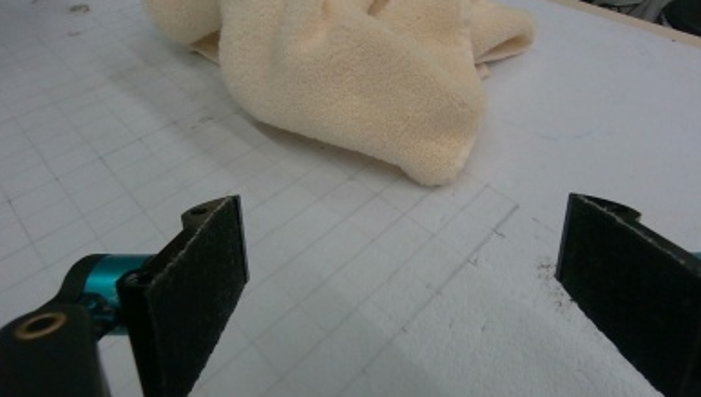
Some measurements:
I want to know how far the spot at pixel column 240, row 136 is from the camera. (in inches) -> 9.6 inches
How far off is the spot at pixel column 330, row 48 from whoever took this picture in inches? -> 7.9 inches
Please determine how far apart the spot at pixel column 634, row 394 and the spot at pixel column 625, row 29 are. (in inches) -> 13.0 inches
Range to the spot at pixel column 397, row 261 in inches? -> 7.1 inches
Which has the larger distance to the camera, the spot at pixel column 421, row 274 or the spot at pixel column 305, row 171? -> the spot at pixel column 305, row 171
